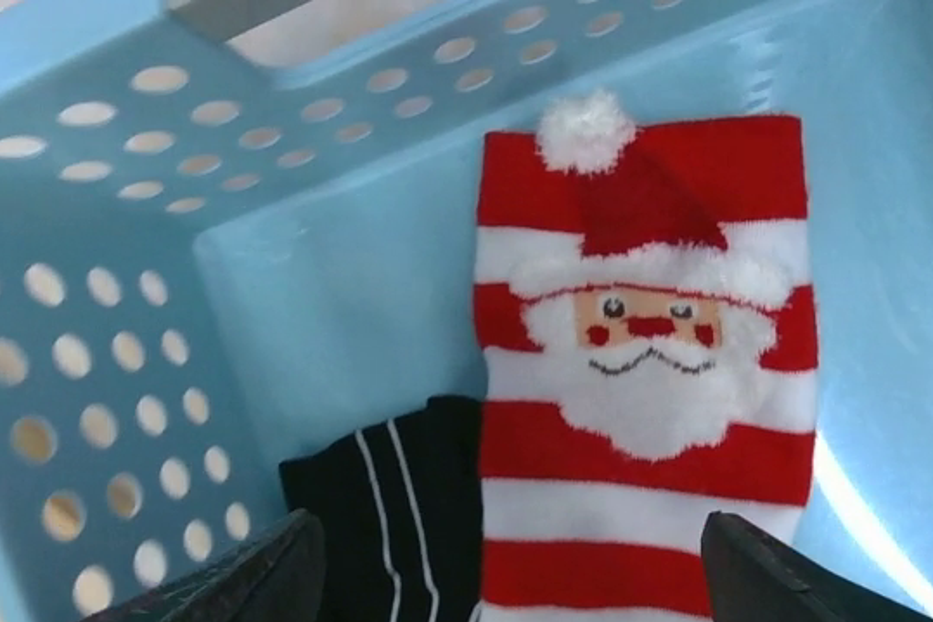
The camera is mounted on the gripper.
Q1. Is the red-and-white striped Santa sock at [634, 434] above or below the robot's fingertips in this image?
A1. Above.

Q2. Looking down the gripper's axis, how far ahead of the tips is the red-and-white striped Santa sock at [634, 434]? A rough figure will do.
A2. About 3 cm.

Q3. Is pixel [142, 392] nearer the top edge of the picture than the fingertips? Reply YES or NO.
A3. YES.

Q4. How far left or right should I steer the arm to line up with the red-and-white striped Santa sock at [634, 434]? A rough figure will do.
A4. 3 cm to the right.

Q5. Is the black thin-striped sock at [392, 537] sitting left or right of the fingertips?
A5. Left.

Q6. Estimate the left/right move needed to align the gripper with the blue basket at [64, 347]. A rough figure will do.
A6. 9 cm to the left.

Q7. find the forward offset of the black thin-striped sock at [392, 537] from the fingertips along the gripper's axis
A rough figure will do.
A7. About 2 cm.

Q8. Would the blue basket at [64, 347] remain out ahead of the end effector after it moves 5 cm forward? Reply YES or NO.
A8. NO.

